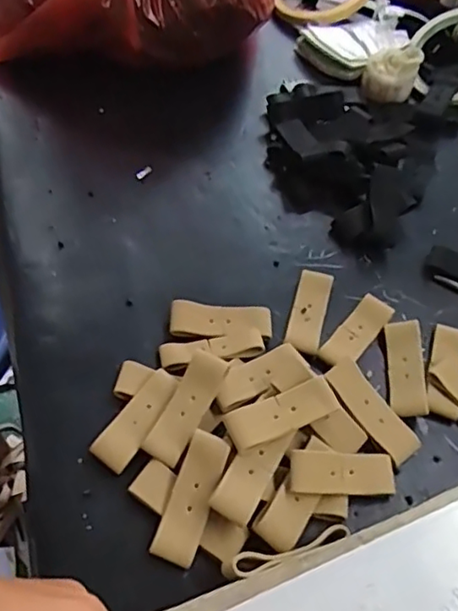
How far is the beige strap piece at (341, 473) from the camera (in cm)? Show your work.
Opposite edges: (289, 471), (394, 475)
Actual span ≈ 5.4 cm
Span in pixels = √((394 − 289)² + (475 − 471)²) = 105 px
Focal length ≈ 600 px
Distance = focal length × actual span ÷ span in pixels = 600 × 5.4 ÷ 105 = 30.9 cm
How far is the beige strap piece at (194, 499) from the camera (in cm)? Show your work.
Opposite edges: (215, 436), (168, 562)
Actual span ≈ 6.6 cm
Span in pixels = √((215 − 168)² + (562 − 436)²) = 134 px
Distance = focal length × actual span ÷ span in pixels = 600 × 6.6 ÷ 134 = 29.6 cm
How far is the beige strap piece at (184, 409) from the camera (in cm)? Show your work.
Opposite edges: (215, 356), (156, 460)
Actual span ≈ 6.3 cm
Span in pixels = √((215 − 156)² + (460 − 356)²) = 120 px
Distance = focal length × actual span ÷ span in pixels = 600 × 6.3 ÷ 120 = 31.5 cm
